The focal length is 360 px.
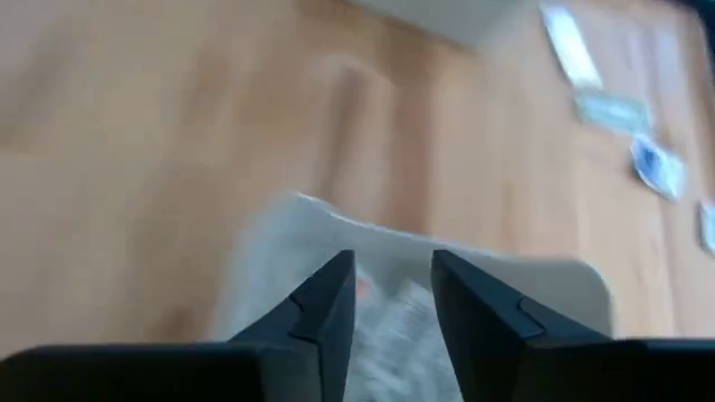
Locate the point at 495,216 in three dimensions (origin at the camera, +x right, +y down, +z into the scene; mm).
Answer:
(105, 11, 288)

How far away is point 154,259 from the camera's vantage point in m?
0.223

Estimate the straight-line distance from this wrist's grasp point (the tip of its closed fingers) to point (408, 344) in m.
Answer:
0.146

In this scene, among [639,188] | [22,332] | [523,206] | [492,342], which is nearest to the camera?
[492,342]

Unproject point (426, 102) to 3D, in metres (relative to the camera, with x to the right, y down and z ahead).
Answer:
(0.052, -0.084, 0.305)

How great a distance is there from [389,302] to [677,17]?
1.602ft

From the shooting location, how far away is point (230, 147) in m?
0.255

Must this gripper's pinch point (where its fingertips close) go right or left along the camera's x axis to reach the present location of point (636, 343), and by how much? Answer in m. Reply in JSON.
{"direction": "right", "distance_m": 0.017}

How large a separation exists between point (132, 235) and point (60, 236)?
0.126 feet

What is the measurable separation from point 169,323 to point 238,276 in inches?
1.84

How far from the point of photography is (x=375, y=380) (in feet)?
0.709

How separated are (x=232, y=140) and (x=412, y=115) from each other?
0.142 meters

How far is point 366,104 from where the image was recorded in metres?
0.291

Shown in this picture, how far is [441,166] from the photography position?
29.0 centimetres

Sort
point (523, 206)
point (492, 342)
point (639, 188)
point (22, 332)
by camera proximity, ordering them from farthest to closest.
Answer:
point (639, 188) > point (523, 206) > point (22, 332) > point (492, 342)

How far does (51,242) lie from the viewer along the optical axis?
0.212m

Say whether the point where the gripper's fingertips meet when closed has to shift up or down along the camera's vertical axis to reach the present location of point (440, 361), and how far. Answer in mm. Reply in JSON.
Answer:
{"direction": "down", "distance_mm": 87}

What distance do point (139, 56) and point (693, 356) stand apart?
32.0 centimetres

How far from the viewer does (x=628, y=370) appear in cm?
3.7

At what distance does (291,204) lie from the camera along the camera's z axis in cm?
25.3

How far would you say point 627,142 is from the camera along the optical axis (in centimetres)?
34.6

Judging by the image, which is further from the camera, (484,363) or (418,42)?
(418,42)

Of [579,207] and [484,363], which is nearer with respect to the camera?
[484,363]

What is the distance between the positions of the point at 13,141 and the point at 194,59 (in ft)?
0.404

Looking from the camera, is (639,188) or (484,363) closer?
(484,363)

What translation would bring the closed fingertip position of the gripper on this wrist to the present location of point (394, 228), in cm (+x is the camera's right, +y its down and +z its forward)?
(1.2, 0.1, 15.5)

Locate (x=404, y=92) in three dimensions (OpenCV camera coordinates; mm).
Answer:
(34, -92, 303)
